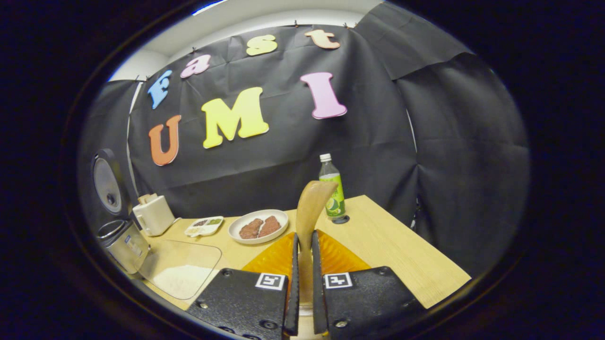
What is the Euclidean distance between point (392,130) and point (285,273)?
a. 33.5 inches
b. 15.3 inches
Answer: a
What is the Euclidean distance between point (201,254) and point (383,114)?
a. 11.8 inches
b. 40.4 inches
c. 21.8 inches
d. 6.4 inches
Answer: b
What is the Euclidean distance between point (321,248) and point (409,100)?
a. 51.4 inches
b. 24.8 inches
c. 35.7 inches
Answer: c
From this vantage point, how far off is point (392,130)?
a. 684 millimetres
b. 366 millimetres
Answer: a
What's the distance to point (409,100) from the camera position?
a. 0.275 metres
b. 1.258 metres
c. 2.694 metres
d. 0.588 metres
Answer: d
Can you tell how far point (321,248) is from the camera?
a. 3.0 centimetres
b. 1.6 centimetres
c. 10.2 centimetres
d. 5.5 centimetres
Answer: c
